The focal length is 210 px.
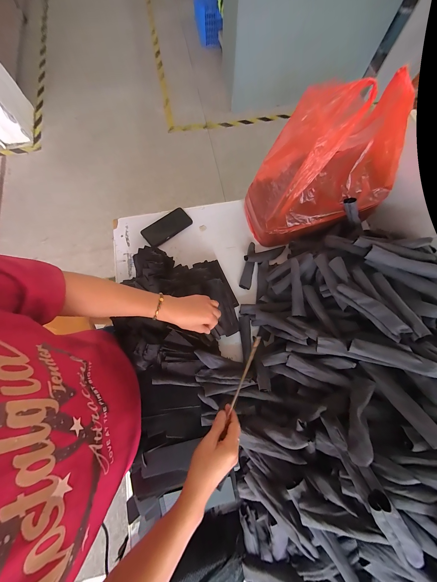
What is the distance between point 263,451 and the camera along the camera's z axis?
17.01 inches

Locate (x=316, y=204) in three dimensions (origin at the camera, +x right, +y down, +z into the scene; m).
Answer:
(0.277, -0.245, 0.581)

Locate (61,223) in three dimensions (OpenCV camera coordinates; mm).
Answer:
(-1355, -583, 1773)

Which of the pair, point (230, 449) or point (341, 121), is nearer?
point (230, 449)

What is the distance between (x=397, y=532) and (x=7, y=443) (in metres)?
0.483

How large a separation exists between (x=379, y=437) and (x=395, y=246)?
398 mm

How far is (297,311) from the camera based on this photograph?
0.513 m

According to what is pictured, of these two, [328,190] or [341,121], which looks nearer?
[341,121]

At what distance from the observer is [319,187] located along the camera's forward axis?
56.5 cm

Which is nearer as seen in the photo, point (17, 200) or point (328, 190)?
point (328, 190)

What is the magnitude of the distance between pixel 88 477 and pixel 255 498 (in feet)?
1.225

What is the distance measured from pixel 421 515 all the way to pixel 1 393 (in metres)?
0.556

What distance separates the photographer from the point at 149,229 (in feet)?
2.281

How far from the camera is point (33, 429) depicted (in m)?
0.194

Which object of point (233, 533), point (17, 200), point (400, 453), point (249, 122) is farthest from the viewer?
point (249, 122)

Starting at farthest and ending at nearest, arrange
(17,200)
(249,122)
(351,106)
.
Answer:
(249,122)
(17,200)
(351,106)

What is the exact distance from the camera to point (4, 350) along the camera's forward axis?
0.203 metres

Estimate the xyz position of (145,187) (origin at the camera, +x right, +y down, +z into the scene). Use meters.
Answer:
(-0.721, -1.031, 2.039)

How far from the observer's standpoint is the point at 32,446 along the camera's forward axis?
0.617 ft

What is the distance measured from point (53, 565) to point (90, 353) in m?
0.245

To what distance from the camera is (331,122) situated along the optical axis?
0.437 meters

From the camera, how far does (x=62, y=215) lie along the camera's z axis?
5.883 feet

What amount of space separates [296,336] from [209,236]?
425mm
